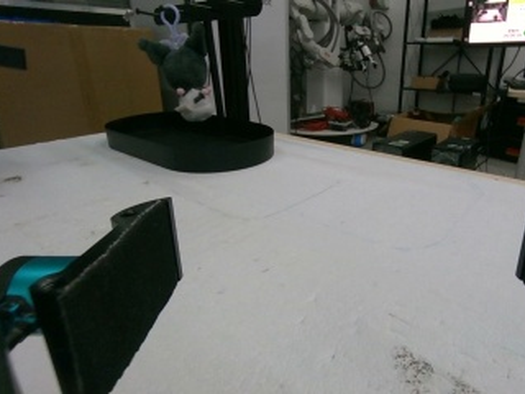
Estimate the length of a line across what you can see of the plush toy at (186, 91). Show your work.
Physical size ≈ 11.2 cm
Endpoints: (173, 44), (195, 121)
Apparent size = √((195 - 173)² + (121 - 44)²) = 80 px
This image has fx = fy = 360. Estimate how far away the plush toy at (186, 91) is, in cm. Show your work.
Depth = focal length · physical size / apparent size = 360 · 11.2 / 80 = 50.4 cm
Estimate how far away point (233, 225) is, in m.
0.292
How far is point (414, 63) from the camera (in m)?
3.145
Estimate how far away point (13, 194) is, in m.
0.358
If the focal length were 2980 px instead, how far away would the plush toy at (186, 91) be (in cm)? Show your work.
Depth = focal length · physical size / apparent size = 2980 · 11.2 / 80 = 417.2 cm
